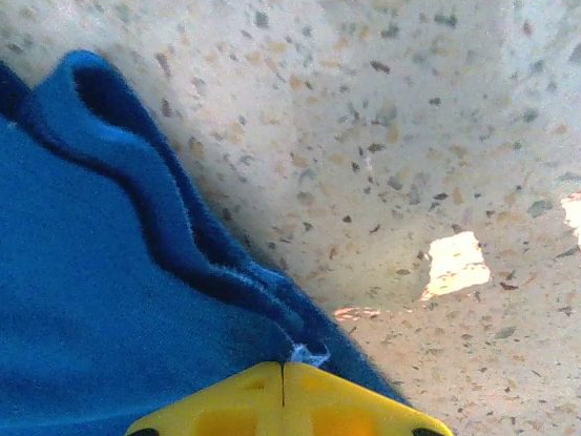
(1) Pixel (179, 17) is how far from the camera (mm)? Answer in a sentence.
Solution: From where the picture was taken, pixel (179, 17) is about 76mm away.
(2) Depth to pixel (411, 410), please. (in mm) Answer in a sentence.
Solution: Looking through the camera, pixel (411, 410) is about 68mm away.
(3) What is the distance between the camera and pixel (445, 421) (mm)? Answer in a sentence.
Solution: The estimated depth of pixel (445, 421) from the camera is 109mm.
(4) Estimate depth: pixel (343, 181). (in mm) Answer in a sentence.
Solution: From the lens, pixel (343, 181) is about 84mm away.
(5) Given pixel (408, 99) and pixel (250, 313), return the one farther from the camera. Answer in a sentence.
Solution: Of pixel (408, 99) and pixel (250, 313), the camera is farther from pixel (250, 313).
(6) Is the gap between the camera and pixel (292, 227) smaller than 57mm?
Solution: No
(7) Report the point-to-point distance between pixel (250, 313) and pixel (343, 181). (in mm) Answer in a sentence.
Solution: The straight-line distance between pixel (250, 313) and pixel (343, 181) is 38mm.
